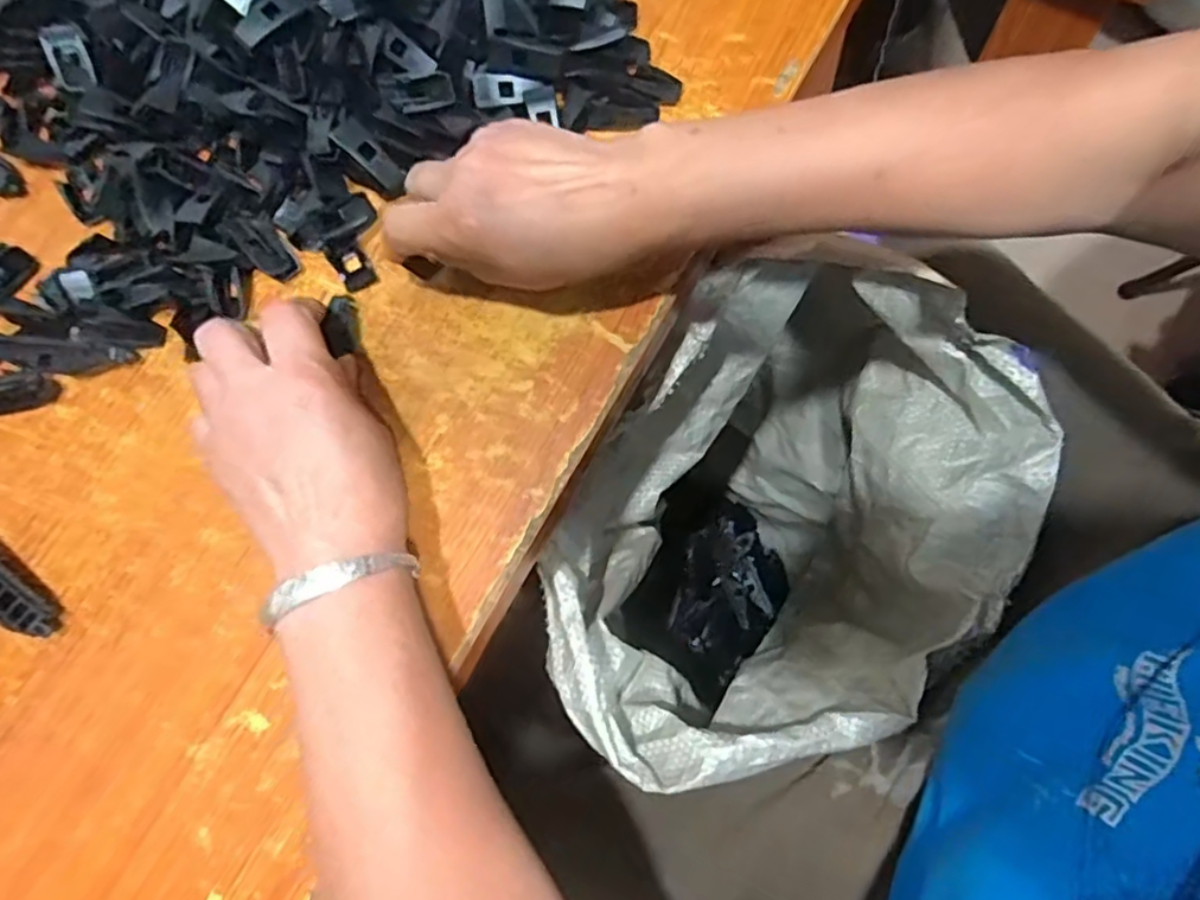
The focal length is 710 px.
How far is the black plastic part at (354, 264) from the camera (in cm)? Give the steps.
Edges: (336, 241), (366, 288)
Actual size ≈ 3.1 cm
Size in pixels = √((366 − 336)² + (288 − 241)²) = 56 px
Distance from the camera = focal length × actual size / size in pixels = 710 × 3.1 / 56 = 39.3 cm
